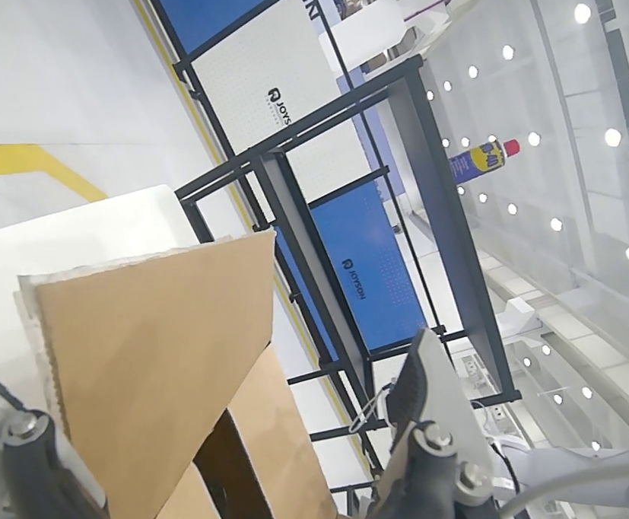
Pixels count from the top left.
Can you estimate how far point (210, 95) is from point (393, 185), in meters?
Somewhere around 1.62 m.
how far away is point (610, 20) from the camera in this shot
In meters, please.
About 4.23 m from the camera.
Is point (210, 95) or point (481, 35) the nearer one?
point (210, 95)
